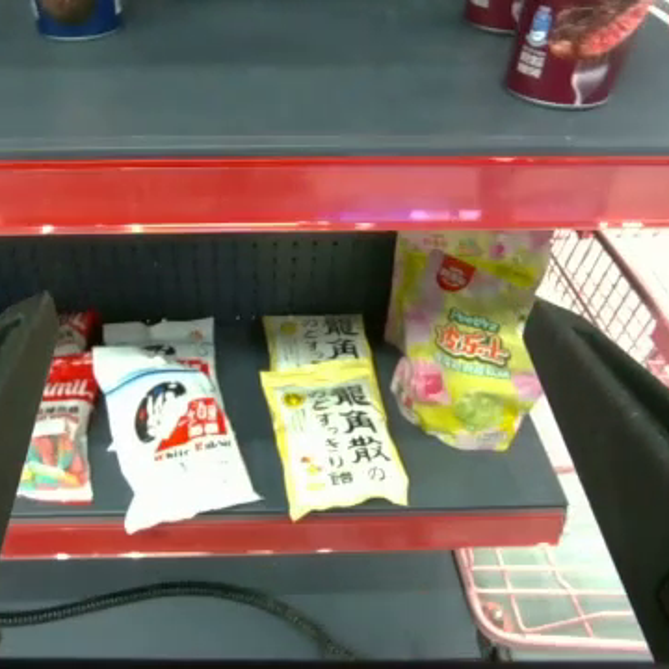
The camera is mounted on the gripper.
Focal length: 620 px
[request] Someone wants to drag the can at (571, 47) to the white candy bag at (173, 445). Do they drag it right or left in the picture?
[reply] left
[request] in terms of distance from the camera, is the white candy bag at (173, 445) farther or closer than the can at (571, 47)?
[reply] farther
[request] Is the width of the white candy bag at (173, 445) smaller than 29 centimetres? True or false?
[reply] true
